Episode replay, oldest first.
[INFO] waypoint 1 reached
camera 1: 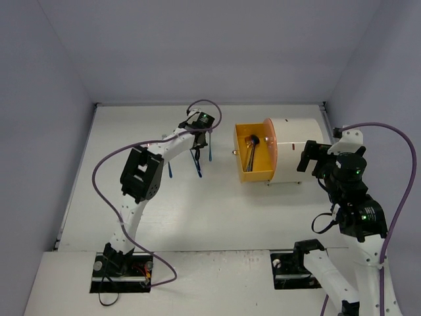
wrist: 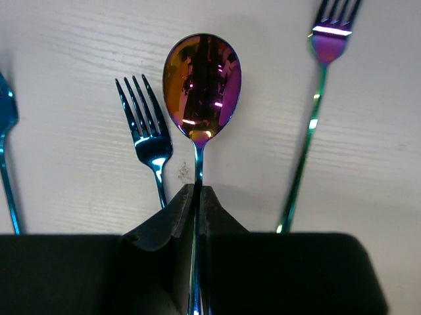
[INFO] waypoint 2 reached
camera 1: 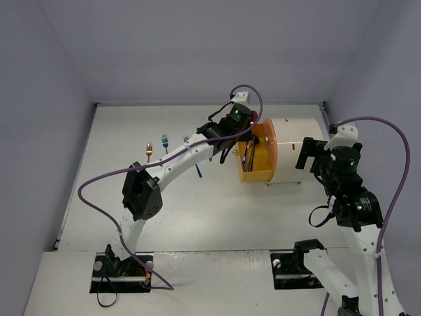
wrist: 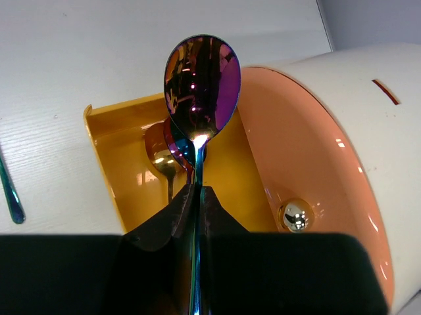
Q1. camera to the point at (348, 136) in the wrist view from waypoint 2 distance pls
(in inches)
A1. 5.1 inches

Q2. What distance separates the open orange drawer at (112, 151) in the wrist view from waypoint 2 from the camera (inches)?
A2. 9.0 inches

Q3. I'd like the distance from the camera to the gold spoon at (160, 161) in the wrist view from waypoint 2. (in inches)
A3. 9.0 inches

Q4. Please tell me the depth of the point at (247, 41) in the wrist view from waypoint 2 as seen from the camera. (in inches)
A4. 16.1 inches

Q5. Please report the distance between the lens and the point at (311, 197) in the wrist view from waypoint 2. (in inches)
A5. 6.1 inches

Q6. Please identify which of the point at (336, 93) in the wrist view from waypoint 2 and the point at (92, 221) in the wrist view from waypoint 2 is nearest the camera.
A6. The point at (336, 93) in the wrist view from waypoint 2

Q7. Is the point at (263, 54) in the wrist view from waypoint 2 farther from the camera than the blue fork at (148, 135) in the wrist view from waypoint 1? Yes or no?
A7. Yes

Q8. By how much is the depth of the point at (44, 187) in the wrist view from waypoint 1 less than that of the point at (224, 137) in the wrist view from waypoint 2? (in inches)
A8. 3.8 inches

